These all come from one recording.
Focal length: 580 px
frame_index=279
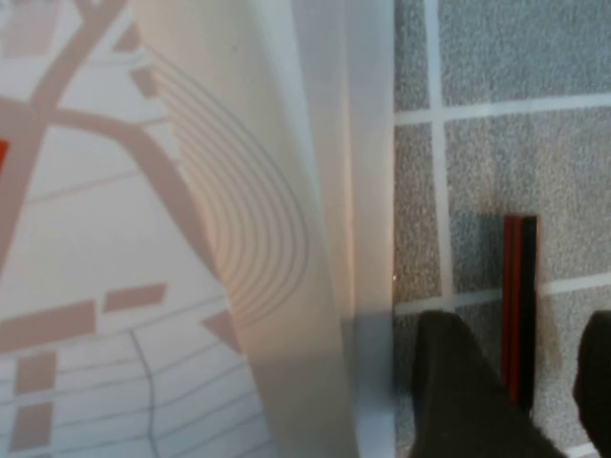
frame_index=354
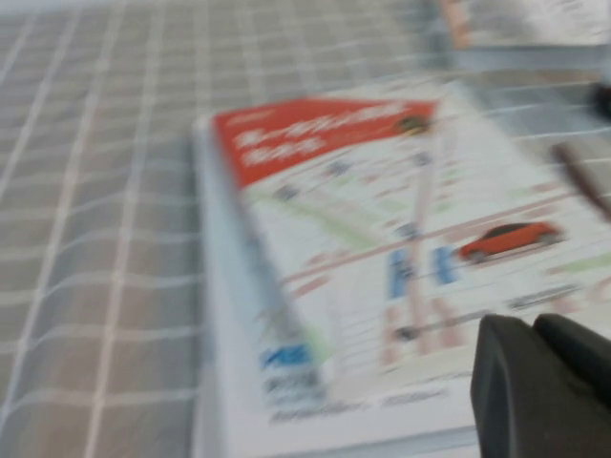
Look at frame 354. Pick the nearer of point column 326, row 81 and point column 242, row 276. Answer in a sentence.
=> In the depth comparison of point column 326, row 81 and point column 242, row 276, the closer one is point column 242, row 276.
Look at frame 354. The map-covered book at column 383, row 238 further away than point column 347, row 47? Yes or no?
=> No.
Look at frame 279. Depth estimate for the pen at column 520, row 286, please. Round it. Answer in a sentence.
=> The distance from the camera to the pen at column 520, row 286 is 5 inches.
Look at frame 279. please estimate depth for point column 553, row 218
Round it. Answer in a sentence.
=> From where the picture was taken, point column 553, row 218 is about 5 inches away.
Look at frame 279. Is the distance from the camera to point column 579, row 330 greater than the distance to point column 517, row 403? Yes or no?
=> Yes.
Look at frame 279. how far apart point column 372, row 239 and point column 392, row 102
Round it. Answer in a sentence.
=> Point column 372, row 239 and point column 392, row 102 are 1 inch apart.
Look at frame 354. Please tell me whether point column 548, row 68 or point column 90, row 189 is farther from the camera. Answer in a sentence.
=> Of point column 548, row 68 and point column 90, row 189, the camera is farther from point column 548, row 68.
